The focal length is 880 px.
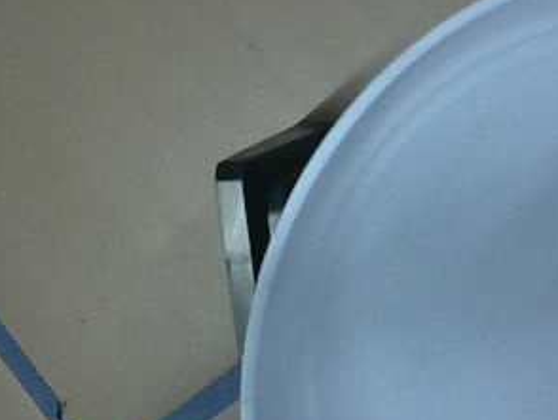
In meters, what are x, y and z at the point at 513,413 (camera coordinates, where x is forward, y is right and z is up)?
(0.266, 0.069, -0.060)

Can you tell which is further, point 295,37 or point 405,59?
point 295,37

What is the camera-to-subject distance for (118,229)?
313 millimetres

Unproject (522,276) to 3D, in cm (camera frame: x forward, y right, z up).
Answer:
(25.8, 7.1, -1.9)

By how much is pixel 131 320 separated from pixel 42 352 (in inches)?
1.61

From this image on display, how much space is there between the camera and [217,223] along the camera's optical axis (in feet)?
0.992

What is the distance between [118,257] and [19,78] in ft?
0.240

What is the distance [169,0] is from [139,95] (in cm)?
3.4

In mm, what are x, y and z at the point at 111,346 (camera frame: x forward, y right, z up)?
(326, -61, -50)

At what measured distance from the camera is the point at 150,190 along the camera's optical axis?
12.06 inches

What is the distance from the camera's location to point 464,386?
10.44 inches

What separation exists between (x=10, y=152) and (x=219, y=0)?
0.323ft

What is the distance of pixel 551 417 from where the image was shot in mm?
265

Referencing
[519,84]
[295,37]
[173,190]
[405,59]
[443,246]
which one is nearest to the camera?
[405,59]

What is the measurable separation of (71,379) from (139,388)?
0.028m

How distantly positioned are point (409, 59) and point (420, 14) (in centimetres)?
6.5

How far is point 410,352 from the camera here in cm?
26.1

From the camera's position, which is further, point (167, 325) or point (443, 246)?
point (167, 325)

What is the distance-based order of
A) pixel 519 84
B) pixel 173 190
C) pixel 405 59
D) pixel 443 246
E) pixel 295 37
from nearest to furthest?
1. pixel 405 59
2. pixel 519 84
3. pixel 443 246
4. pixel 295 37
5. pixel 173 190

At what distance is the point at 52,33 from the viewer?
0.303 m

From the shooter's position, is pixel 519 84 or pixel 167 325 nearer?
pixel 519 84

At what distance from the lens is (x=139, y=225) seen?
12.24 inches

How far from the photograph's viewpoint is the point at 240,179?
21.9 cm
